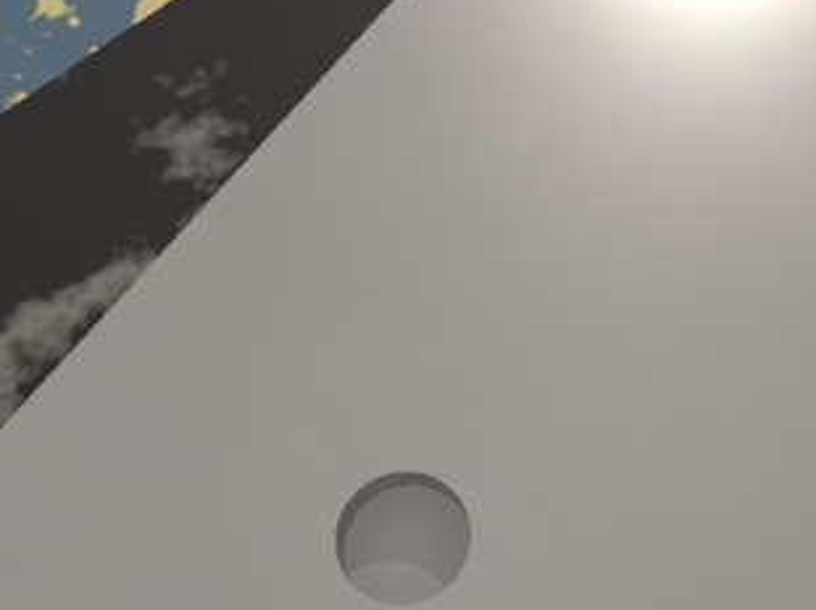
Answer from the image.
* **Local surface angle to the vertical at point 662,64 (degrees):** 90 degrees
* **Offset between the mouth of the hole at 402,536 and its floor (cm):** 0.5 centimeters
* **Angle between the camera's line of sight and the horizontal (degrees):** 62 degrees
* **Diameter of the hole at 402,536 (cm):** 1.6 centimeters
